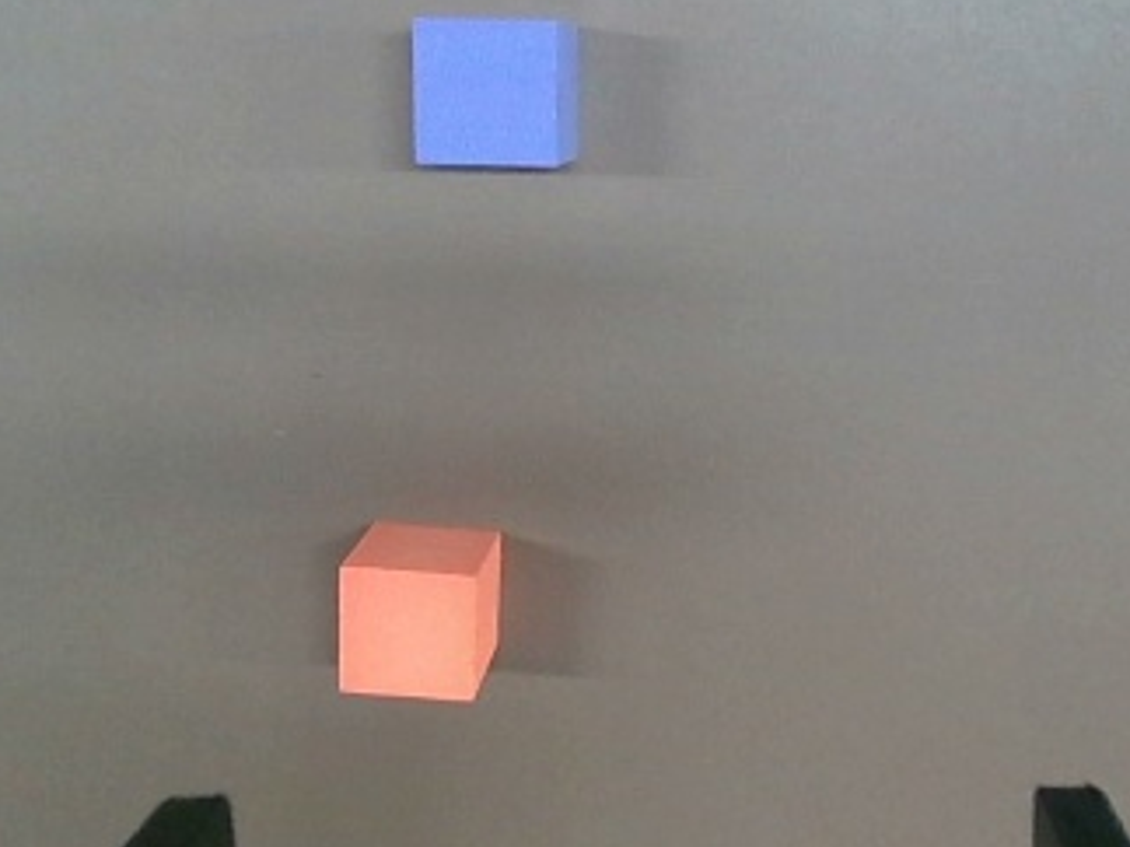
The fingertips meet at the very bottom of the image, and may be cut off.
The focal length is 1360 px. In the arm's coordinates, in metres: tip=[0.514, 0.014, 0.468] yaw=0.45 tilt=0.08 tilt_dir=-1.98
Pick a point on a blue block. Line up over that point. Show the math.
Blue block: at (495, 78)
Where the gripper would land: (756, 276)
Offset right in the picture ≈ -0.104 m
Offset up in the picture ≈ 0.091 m
Picture right, in the arm's axes = (cos(yaw), sin(yaw)) = (cos(0.45), sin(0.45)) = (0.900, 0.435)
Picture up, in the arm's axes = (-sin(yaw), cos(yaw)) = (-0.435, 0.900)
Move = offset right × picture right + offset up × picture up = -0.104 × (0.900, 0.435) + 0.091 × (-0.435, 0.900) = (-0.133, 0.037) m
New position = tip + move = (0.514, 0.014) + (-0.133, 0.037) = (0.381, 0.051) m
Length of the move = √((-0.133)² + 0.037²) = 0.138 m
Lined up before the move (within 0.02 m)? 0.138 ≥ 0.02, so no
